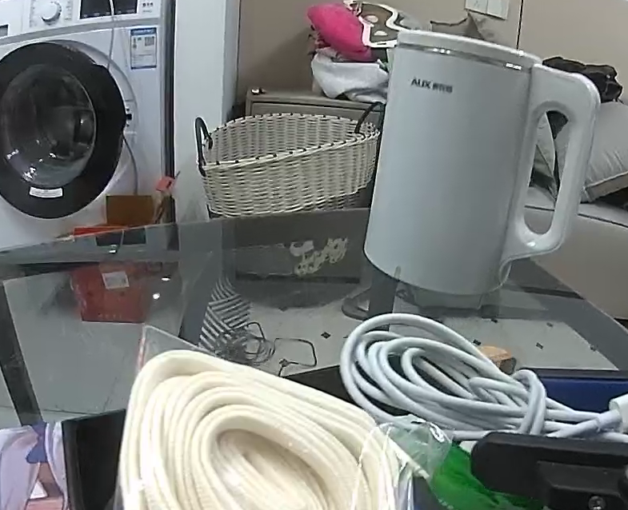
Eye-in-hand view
- What is the true 3D distance from point (254, 469) to point (226, 153) (centimeters)? Format: JSON
- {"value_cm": 122.6}
- Find the depth of point (570, 18). (in centimeters) Format: JSON
- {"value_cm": 165.2}
- how far point (398, 416) from point (570, 18)
(in centimeters) Format: JSON
- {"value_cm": 211.4}
- In this image, is point (504, 469) over 6 cm away from the camera? Format: JSON
- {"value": true}
